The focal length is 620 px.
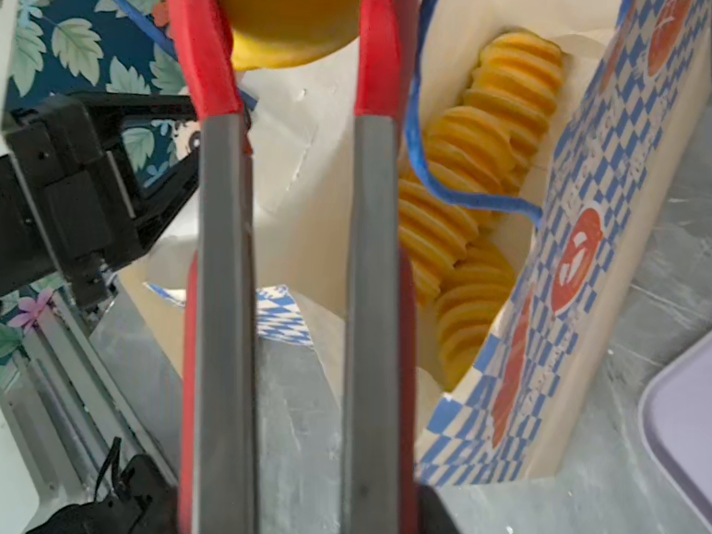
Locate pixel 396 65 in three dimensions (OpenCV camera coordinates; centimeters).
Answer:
(0.6, -2.8, 9.0)

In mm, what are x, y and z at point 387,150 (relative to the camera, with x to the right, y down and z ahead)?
(4, -16, 88)

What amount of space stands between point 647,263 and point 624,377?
0.074 meters

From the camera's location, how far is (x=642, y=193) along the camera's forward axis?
380mm

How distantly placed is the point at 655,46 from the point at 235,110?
264 mm

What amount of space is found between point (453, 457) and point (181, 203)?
0.473ft

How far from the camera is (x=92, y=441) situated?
62.8 centimetres

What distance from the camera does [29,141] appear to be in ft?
0.647

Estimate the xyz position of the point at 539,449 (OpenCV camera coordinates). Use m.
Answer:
(0.101, 0.093, 0.385)

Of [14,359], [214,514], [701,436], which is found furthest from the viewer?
[14,359]

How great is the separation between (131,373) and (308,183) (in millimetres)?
394

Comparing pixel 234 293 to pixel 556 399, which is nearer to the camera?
pixel 234 293

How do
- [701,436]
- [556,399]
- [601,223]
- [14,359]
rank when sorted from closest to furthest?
[601,223] → [556,399] → [701,436] → [14,359]

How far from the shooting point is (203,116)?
0.287 ft

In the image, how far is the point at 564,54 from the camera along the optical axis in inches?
18.21

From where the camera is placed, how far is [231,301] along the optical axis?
82 millimetres

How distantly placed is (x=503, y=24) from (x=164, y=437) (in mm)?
452

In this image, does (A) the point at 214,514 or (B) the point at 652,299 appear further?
(B) the point at 652,299

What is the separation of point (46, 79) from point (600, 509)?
55.6 cm

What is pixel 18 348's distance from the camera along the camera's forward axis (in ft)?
2.322

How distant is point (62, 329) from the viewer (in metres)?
0.684

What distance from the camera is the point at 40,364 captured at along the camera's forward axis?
2.249ft

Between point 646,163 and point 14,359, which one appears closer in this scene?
point 646,163
